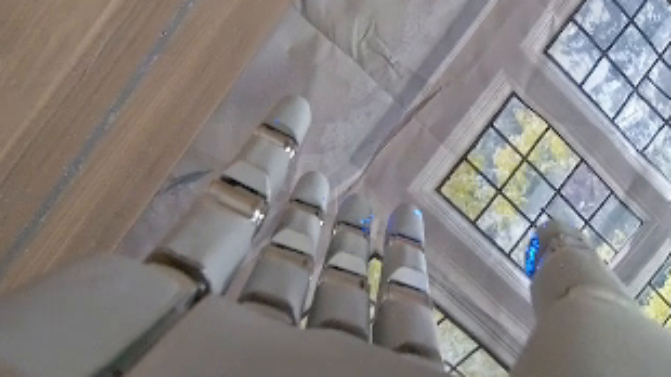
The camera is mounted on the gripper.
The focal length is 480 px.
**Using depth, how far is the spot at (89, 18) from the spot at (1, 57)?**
about 0.05 m

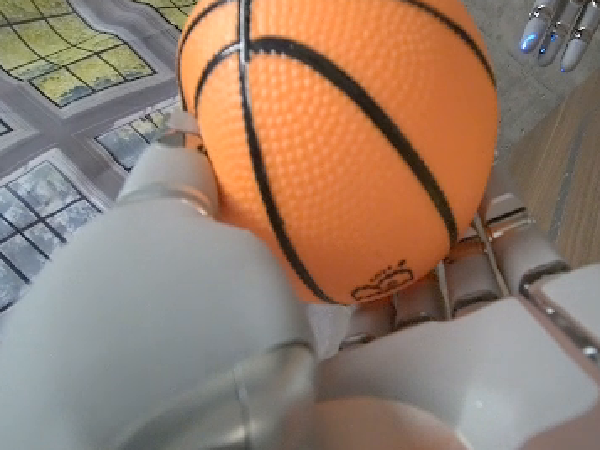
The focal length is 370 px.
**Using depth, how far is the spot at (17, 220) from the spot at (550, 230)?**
about 0.64 m

